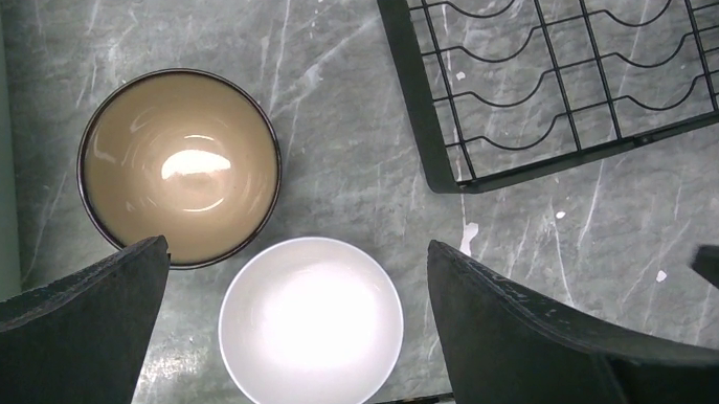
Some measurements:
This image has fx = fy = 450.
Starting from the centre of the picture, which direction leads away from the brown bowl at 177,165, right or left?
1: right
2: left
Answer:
1: right
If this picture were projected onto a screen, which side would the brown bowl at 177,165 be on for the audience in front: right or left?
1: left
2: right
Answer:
1: left
